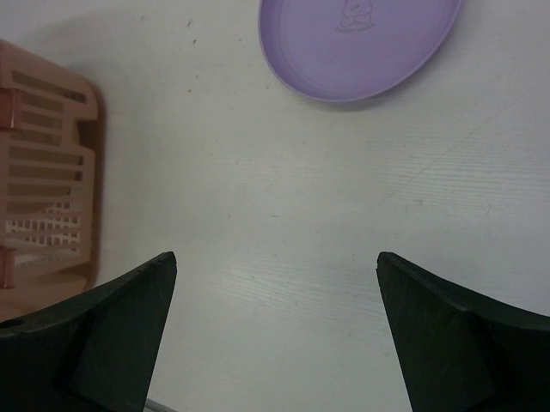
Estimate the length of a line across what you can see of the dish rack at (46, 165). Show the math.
Real size ≈ 27.4 cm
Edge pixels: (48, 62), (48, 273)
Apparent size = 273 - 62 = 211 px
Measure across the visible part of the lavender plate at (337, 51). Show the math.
Real size ≈ 17.0 cm
Edge pixels: (263, 51), (435, 51)
Apparent size = 435 - 263 = 172 px
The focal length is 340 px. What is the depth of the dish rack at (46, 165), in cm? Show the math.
Distance = focal length * real size / apparent size = 340 * 27.4 / 211 = 44.2 cm
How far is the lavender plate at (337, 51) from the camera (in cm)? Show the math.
Distance = focal length * real size / apparent size = 340 * 17.0 / 172 = 33.6 cm
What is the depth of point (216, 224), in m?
0.41
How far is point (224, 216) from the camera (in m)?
0.41
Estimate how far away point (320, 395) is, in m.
0.35
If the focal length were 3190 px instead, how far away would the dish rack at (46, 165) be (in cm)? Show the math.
Distance = focal length * real size / apparent size = 3190 * 27.4 / 211 = 414.2 cm
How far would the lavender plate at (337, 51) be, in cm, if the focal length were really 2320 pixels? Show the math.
Distance = focal length * real size / apparent size = 2320 * 17.0 / 172 = 229.3 cm
